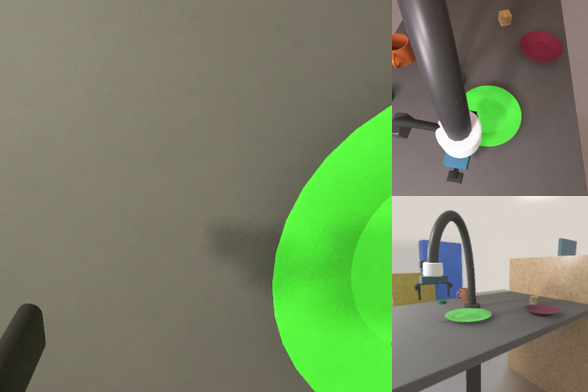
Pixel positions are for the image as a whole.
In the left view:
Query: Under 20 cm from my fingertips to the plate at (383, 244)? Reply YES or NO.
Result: YES
